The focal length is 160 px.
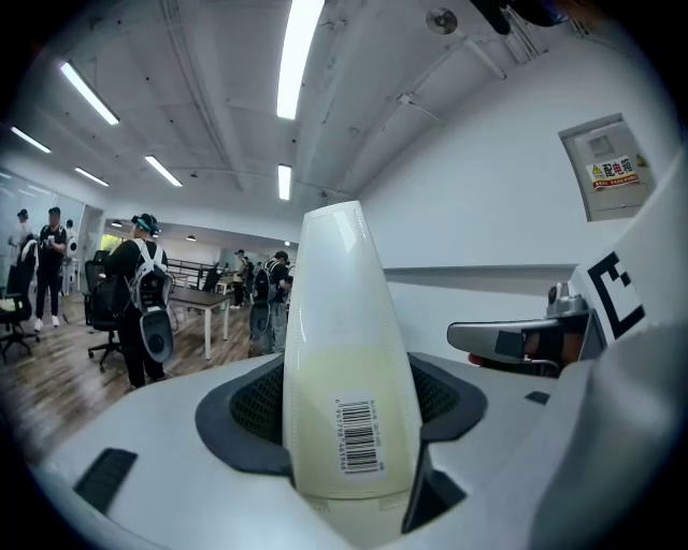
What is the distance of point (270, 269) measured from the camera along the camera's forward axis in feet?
6.820

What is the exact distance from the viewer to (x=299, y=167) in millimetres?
2769

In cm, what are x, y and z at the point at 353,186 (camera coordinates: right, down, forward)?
(16.3, -169.6, 293.9)

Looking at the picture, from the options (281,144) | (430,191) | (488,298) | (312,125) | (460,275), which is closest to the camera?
(488,298)

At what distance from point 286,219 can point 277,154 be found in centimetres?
198.4

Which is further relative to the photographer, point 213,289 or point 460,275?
point 213,289

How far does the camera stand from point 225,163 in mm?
2564

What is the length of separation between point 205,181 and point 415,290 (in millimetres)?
5573

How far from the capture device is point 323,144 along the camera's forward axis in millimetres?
2182

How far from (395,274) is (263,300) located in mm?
1736

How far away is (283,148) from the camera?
2.409 m

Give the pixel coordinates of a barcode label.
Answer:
[357, 435]

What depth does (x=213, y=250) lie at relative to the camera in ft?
16.574

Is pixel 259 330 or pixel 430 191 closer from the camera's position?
pixel 430 191

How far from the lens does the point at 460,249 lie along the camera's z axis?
3.469 ft

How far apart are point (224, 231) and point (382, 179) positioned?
4.168 m

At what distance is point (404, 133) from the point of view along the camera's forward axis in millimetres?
1558

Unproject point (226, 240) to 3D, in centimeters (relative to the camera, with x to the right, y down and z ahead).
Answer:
(-407.1, -114.8, 482.2)
